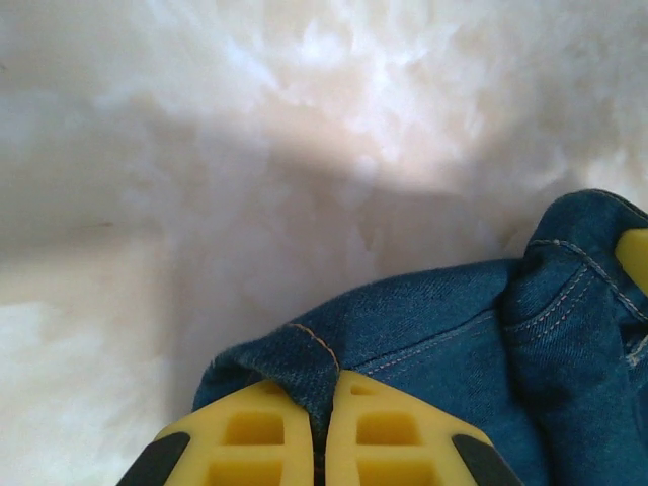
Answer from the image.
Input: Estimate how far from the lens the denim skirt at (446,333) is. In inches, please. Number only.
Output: 6.1
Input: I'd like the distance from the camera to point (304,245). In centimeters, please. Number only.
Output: 16.2
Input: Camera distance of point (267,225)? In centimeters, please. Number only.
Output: 15.3
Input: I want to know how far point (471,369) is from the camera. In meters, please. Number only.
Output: 0.170
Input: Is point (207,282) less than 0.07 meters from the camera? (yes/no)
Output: No
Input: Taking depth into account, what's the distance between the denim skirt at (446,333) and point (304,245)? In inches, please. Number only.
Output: 2.6
